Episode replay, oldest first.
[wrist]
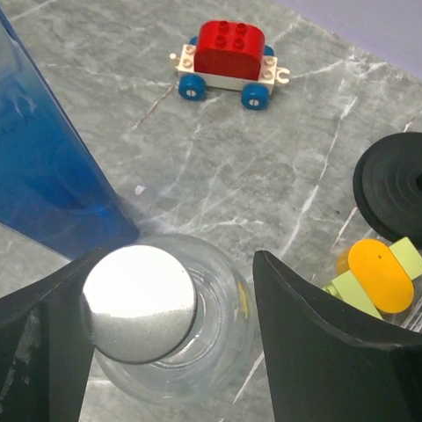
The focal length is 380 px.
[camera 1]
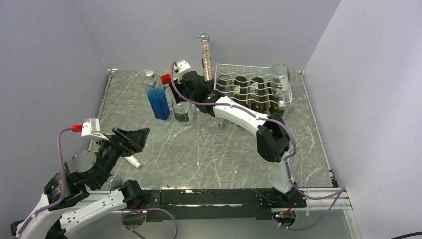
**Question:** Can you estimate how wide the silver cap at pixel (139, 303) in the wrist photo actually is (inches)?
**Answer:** Something like 1.2 inches.

